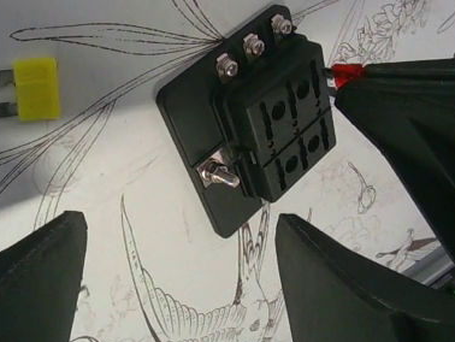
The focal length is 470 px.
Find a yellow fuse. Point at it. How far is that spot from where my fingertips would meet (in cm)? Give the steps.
Where the fingertips would meet: at (164, 222), depth ≈ 15.0 cm
Yellow fuse: at (33, 76), depth ≈ 14.1 cm
Forward = object depth - fingertip depth = 14.1 - 15.0 = -0.9 cm
Right of the fingertips ≈ -3.9 cm
Down from the fingertips ≈ -4.5 cm
Distance = √(forward² + right² + down²) = √((-0.9)² + (-3.9)² + (-4.5)²) = 6.0 cm
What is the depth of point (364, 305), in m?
0.08
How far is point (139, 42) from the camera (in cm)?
16.3
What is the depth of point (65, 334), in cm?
12.5
